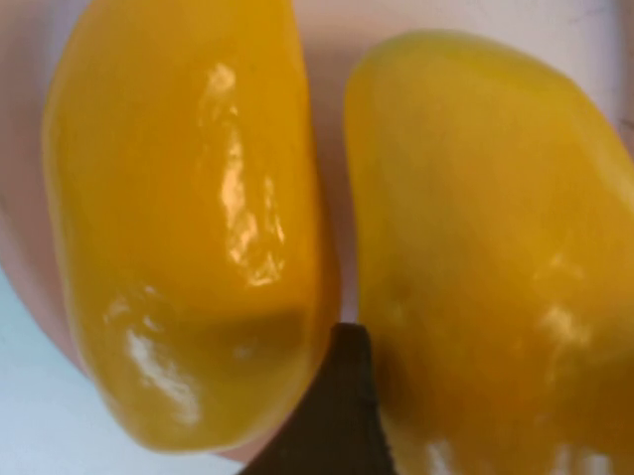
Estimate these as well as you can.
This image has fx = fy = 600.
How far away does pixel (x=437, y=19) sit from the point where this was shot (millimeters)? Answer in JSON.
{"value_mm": 155}
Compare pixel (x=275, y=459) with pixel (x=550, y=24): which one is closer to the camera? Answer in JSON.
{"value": "pixel (x=275, y=459)"}
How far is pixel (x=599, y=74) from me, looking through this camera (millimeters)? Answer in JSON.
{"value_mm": 151}
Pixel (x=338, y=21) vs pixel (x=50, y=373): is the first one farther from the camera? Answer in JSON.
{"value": false}
